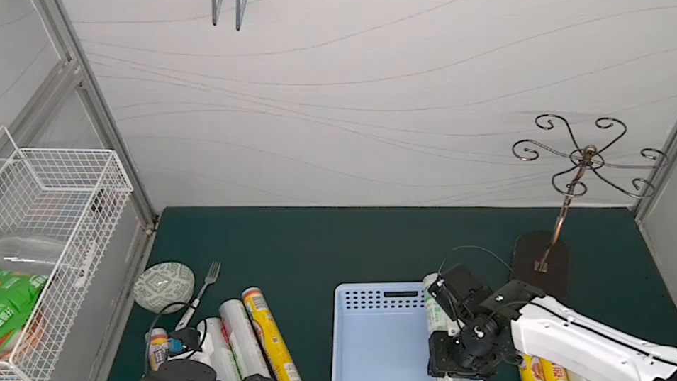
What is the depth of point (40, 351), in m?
0.604
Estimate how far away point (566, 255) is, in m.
1.136
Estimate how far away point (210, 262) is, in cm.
111.4
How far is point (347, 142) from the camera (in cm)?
112.2
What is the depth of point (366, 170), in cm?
116.4
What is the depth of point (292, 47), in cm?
94.7
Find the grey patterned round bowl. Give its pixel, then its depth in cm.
(165, 288), 106.6 cm
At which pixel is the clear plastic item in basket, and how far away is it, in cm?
(25, 254), 63.5 cm
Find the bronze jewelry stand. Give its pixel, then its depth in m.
(540, 257), 1.096 m
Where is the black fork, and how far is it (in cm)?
(215, 267), 111.4 cm
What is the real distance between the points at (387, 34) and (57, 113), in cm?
58.0
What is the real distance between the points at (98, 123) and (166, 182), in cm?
19.1
